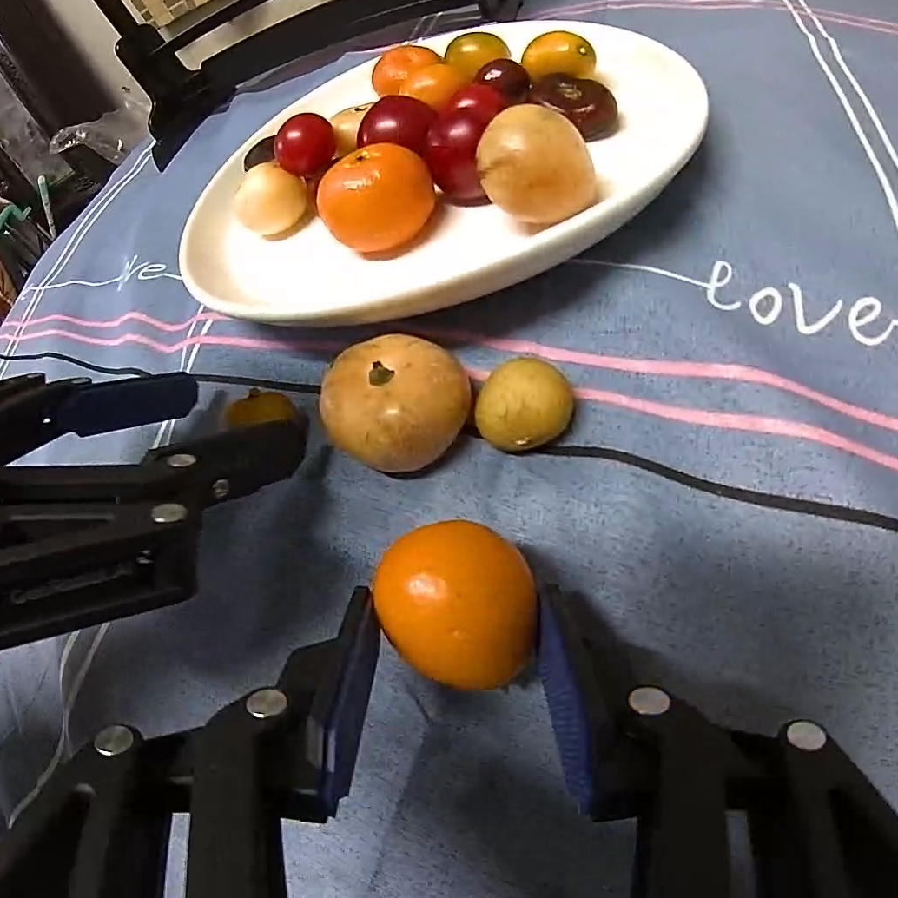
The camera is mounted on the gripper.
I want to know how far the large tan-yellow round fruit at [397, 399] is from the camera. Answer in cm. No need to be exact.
14 cm.
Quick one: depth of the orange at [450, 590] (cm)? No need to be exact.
10 cm.
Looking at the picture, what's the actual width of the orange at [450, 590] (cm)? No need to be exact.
3 cm.
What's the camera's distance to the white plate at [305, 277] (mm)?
215 mm.
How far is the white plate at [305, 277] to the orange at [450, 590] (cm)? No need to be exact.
17 cm.
